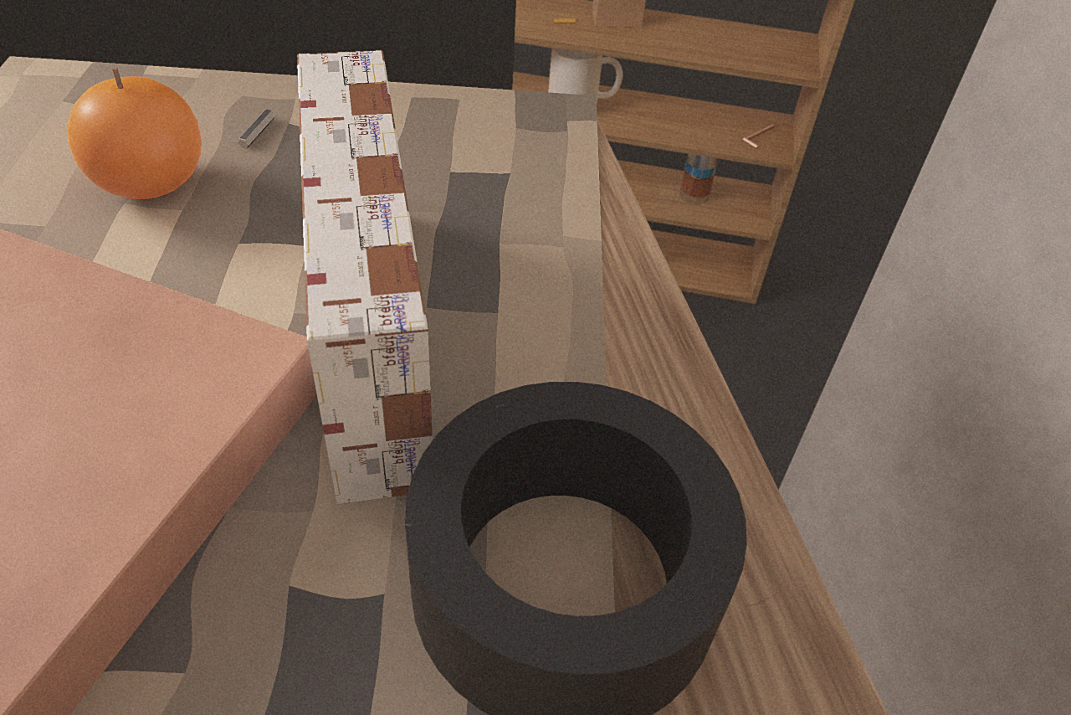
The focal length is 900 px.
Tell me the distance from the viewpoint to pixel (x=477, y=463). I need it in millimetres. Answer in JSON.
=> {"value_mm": 306}
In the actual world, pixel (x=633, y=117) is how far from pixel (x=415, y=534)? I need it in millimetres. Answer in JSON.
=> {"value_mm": 1317}
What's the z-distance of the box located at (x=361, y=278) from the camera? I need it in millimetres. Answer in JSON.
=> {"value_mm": 300}
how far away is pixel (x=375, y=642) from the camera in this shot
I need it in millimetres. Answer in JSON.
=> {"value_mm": 310}
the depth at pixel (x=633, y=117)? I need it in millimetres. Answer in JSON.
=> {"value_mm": 1503}
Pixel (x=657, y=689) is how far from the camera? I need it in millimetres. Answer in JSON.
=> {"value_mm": 280}
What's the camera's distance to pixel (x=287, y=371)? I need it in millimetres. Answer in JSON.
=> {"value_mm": 352}
